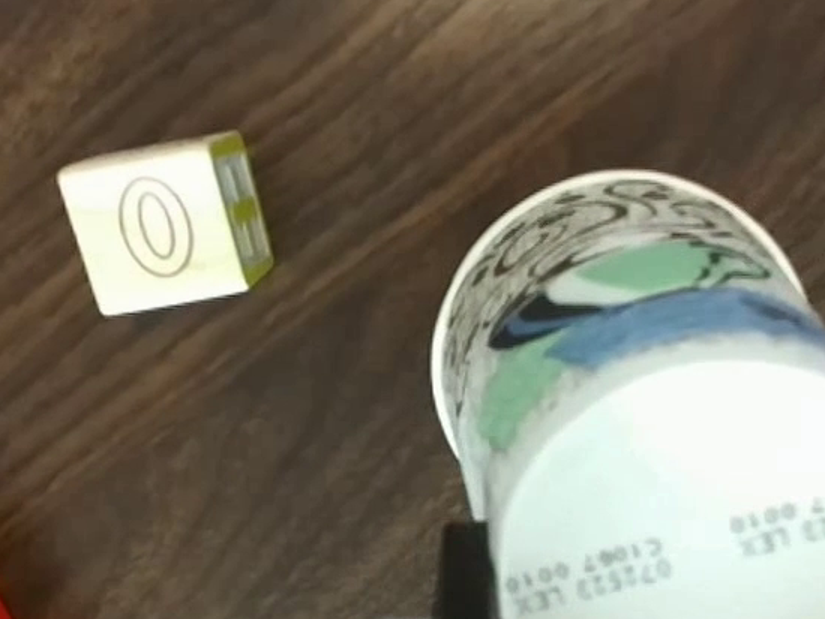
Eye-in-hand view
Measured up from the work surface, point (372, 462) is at 0.0 inches.
